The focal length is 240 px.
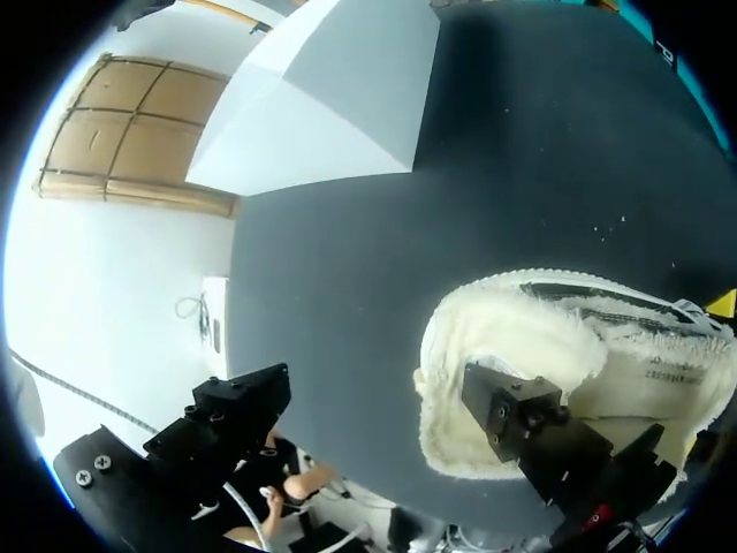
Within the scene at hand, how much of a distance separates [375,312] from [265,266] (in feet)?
0.720

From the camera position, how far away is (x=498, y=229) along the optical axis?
158 mm

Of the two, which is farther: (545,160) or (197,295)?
(197,295)

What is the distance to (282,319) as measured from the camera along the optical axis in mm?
310

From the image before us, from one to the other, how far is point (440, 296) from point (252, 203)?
1.275 feet

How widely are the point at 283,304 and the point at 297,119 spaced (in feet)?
0.774

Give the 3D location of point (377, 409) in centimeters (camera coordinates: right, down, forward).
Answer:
(0.2, 12.0, 21.2)

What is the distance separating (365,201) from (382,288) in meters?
0.090

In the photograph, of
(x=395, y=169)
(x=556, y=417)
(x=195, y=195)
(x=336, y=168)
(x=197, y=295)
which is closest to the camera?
(x=556, y=417)

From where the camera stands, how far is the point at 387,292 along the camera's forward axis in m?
0.213

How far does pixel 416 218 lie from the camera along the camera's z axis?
200 mm

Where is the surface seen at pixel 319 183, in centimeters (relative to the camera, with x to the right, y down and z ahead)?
(-7.0, -12.5, 28.0)

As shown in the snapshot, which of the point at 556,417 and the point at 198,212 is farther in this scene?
the point at 198,212

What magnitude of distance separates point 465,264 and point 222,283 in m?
0.954

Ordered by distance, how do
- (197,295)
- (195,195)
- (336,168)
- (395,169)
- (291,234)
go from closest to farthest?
(395,169), (336,168), (291,234), (195,195), (197,295)

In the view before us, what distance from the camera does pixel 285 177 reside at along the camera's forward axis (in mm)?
278

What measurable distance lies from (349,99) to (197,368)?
144.3 cm

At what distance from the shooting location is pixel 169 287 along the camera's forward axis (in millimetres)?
896

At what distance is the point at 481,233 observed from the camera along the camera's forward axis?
0.545ft

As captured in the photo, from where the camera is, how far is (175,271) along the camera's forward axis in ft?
3.001

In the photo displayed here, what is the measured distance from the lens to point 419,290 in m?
0.194

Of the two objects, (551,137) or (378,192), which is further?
(378,192)

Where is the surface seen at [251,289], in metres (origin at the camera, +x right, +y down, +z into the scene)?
(-0.210, 0.010, 0.375)
